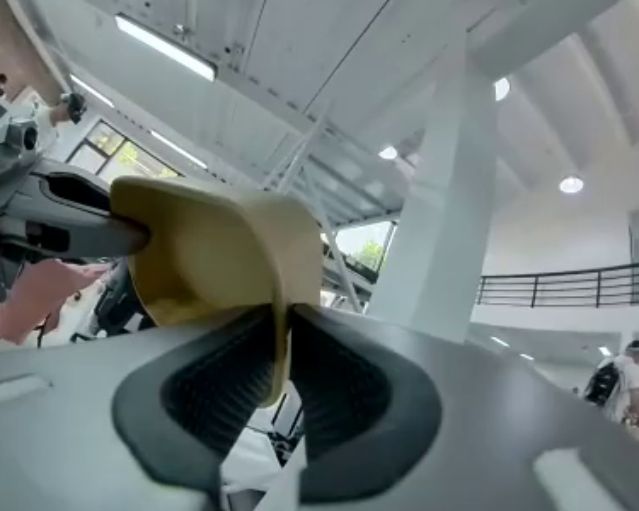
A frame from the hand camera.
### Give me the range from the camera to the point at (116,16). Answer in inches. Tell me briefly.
Approximately 45.2 inches.

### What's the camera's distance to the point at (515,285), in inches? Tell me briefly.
Somewhere near 142.6 inches.

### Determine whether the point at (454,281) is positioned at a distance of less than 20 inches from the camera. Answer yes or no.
No

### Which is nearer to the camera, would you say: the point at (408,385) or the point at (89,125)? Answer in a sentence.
The nearer one is the point at (408,385).

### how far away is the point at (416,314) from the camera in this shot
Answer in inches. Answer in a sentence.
I'd say 27.2 inches.

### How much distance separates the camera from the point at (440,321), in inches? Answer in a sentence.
That's 28.5 inches.

